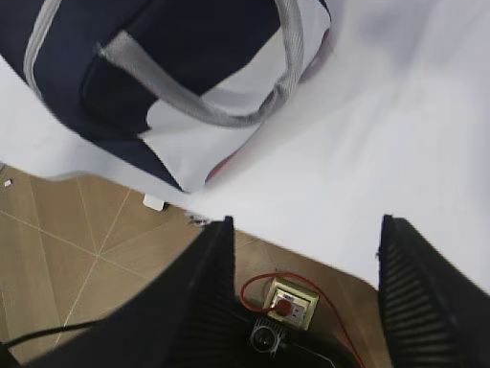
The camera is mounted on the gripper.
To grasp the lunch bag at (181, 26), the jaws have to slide left.
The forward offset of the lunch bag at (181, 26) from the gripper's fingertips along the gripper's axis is 21 centimeters.
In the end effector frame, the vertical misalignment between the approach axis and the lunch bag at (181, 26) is 2 centimeters up.
